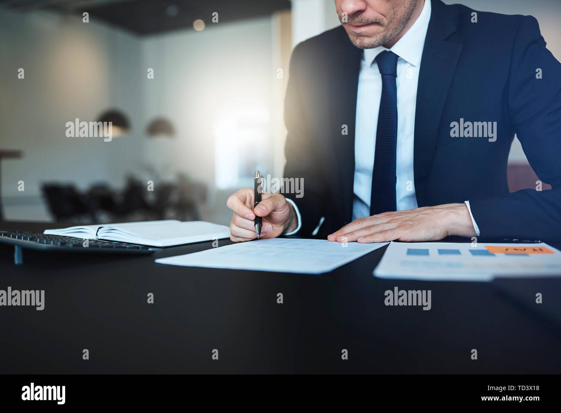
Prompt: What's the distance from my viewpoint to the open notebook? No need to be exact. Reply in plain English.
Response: Roughly 0.92 m.

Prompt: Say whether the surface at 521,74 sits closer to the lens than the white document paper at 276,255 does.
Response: Nope

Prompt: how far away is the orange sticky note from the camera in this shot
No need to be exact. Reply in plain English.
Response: The depth is 0.72 m.

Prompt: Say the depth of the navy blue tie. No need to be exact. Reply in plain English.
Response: It's roughly 1.08 m from the lens.

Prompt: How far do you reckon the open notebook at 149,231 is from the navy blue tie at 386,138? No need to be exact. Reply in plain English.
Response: 0.49 m

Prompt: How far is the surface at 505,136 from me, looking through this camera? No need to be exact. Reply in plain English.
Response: Roughly 1.12 m from the viewpoint.

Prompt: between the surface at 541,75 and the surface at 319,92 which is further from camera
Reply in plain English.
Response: That would be the surface at 319,92.

